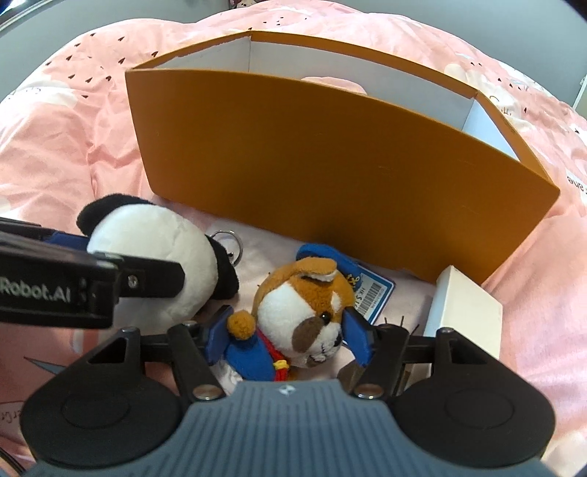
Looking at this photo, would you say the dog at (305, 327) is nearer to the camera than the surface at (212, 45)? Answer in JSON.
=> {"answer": true}
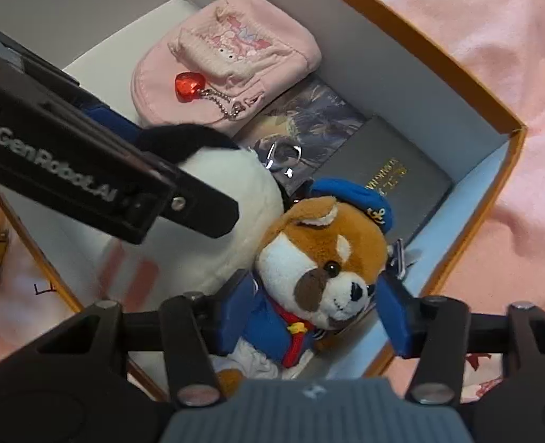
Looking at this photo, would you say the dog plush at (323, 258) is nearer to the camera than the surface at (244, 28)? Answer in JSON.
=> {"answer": true}
